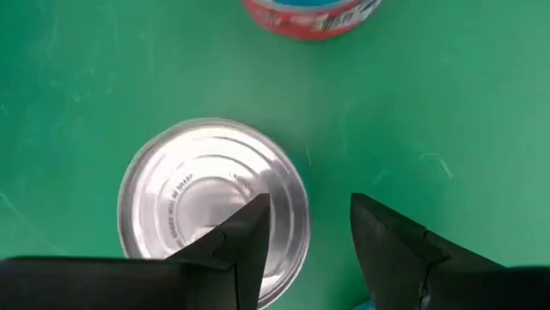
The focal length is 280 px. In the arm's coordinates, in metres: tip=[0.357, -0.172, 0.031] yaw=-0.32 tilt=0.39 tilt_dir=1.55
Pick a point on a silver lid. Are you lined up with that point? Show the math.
Silver lid: at (213, 202)
Where the gripper would land: (304, 201)
Offset right in the picture ≈ -0.039 m
Offset up in the picture ≈ 0.000 m
Picture right, in the arm's axes = (cos(yaw), sin(yaw)) = (cos(-0.32), sin(-0.32)) = (0.949, -0.315)
Picture up, in the arm's axes = (-sin(yaw), cos(yaw)) = (0.315, 0.949)
Move = offset right × picture right + offset up × picture up = -0.039 × (0.949, -0.315) + 0.000 × (0.315, 0.949) = (-0.037, 0.012) m
Target = tip + move = (0.357, -0.172) + (-0.037, 0.012) = (0.320, -0.160) m
Length of the move = √((-0.037)² + 0.012²) = 0.039 m
Lined up (within 0.02 m)? 0.039 ≥ 0.02, so no
